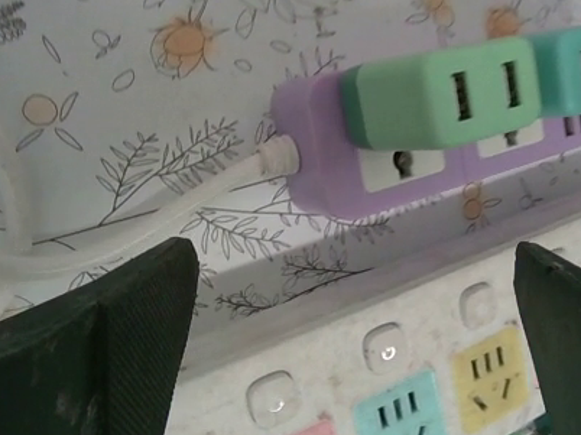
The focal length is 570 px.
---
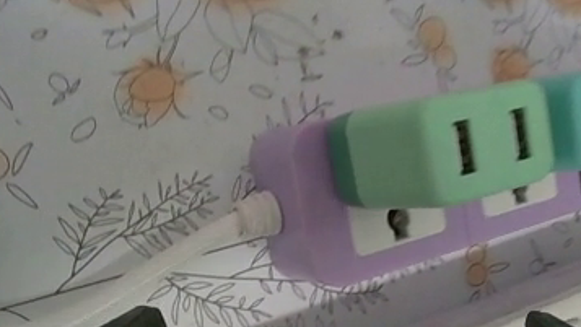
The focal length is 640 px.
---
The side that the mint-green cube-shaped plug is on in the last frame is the right.
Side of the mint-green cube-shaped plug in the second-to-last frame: right.
